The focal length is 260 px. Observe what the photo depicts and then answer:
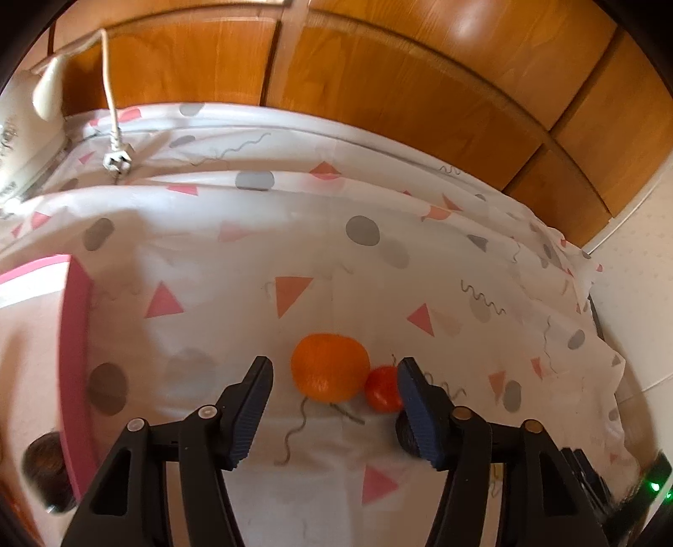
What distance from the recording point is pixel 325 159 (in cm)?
24.1

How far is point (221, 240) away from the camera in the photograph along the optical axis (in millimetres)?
165

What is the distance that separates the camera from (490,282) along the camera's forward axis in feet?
0.78

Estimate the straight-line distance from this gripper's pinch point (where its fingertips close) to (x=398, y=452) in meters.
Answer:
0.07

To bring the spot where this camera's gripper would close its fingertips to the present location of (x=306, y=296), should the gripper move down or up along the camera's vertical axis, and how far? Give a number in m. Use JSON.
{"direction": "up", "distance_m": 0.032}

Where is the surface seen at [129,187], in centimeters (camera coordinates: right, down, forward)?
(-15.8, -8.1, 14.0)

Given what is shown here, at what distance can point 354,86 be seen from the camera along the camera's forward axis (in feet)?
0.73

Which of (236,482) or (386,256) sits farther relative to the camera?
(386,256)

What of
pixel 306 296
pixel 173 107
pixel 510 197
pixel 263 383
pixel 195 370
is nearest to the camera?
pixel 263 383

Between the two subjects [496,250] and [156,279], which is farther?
[496,250]

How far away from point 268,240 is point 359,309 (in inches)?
3.14

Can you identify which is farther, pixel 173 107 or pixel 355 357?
pixel 173 107

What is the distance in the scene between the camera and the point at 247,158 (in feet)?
0.69

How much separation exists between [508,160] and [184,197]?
0.42 meters

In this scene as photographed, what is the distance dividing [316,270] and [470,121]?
0.29m

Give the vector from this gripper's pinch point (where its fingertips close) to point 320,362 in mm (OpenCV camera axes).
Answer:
(-6, -2, -13)

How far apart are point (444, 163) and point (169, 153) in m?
0.34

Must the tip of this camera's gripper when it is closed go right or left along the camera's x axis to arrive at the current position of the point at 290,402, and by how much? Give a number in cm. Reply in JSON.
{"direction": "left", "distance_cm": 2.4}

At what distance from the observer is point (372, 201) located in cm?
20.9

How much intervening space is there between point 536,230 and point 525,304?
23.6 cm

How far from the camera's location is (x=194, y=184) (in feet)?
0.53

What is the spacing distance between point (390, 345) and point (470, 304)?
10.4 cm

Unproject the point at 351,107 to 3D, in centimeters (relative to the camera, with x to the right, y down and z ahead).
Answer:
(2.0, -21.9, 24.7)

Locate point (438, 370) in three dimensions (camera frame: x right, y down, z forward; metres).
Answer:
(0.076, 0.057, 0.173)

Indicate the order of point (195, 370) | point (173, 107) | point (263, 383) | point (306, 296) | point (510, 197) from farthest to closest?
point (510, 197)
point (173, 107)
point (306, 296)
point (195, 370)
point (263, 383)

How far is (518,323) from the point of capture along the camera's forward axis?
23.0 cm

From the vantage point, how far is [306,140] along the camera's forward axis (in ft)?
0.79
